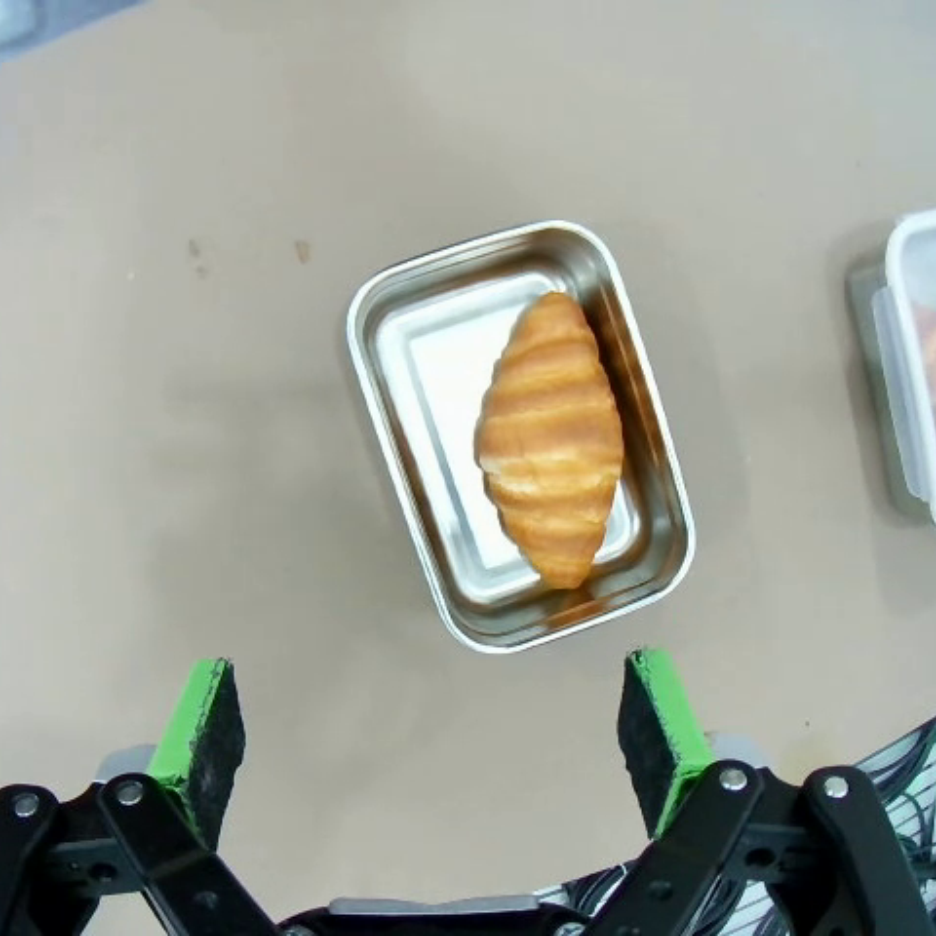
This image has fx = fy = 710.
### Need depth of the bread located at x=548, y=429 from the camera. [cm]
32 cm.

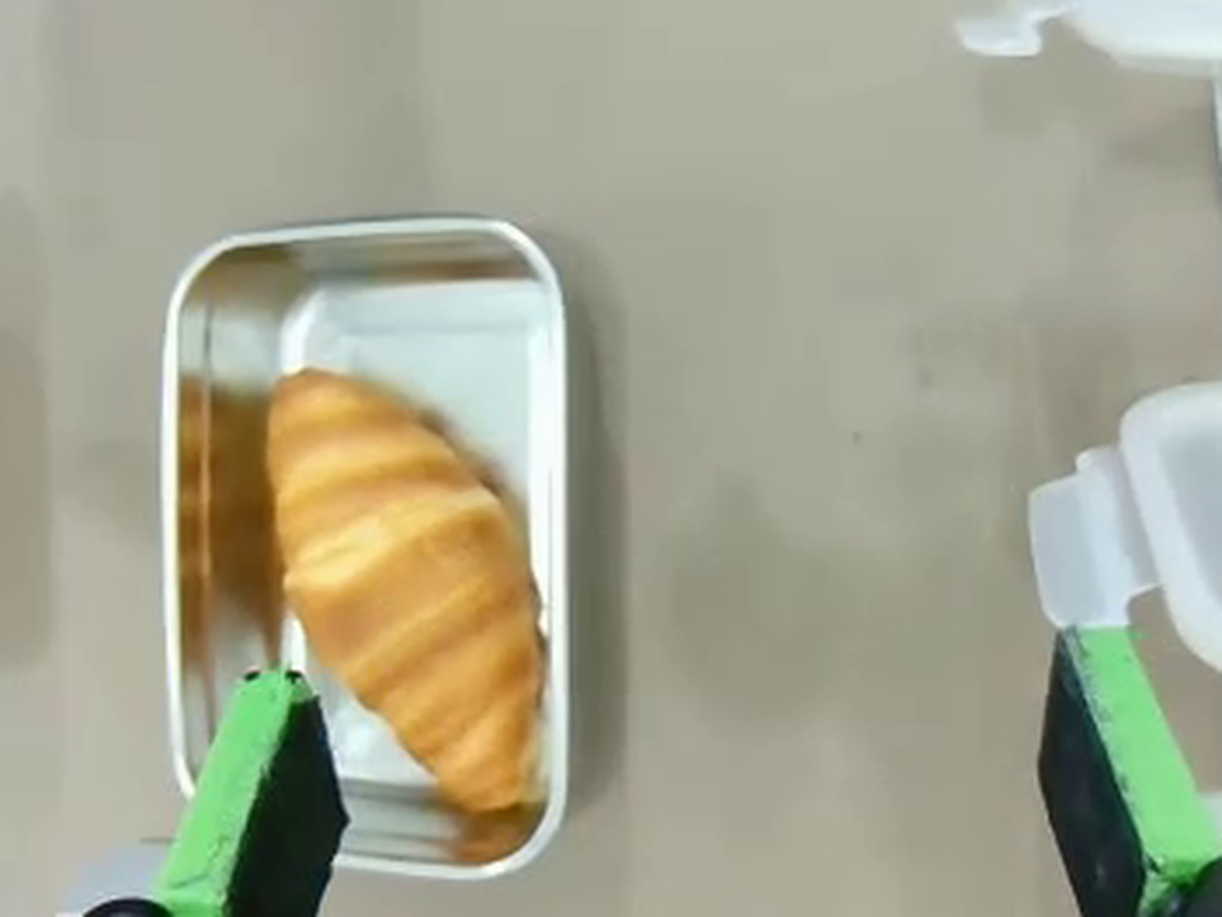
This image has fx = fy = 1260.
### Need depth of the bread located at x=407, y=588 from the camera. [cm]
35 cm.

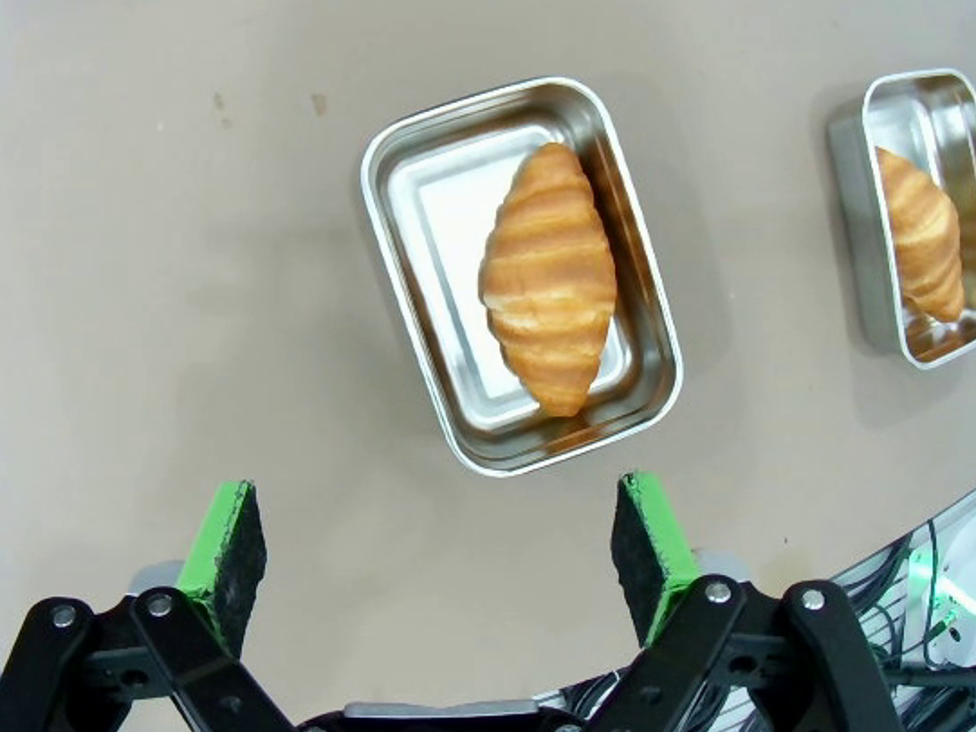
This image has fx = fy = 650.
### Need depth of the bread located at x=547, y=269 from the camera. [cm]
32 cm.

